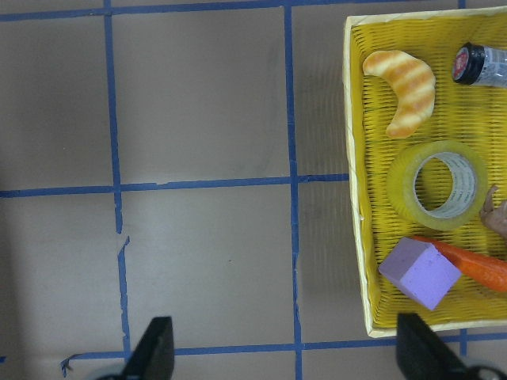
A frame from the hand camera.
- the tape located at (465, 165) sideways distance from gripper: Right 24.9 centimetres
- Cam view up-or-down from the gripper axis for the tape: Up
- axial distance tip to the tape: 31.0 centimetres
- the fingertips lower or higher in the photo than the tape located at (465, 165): Lower
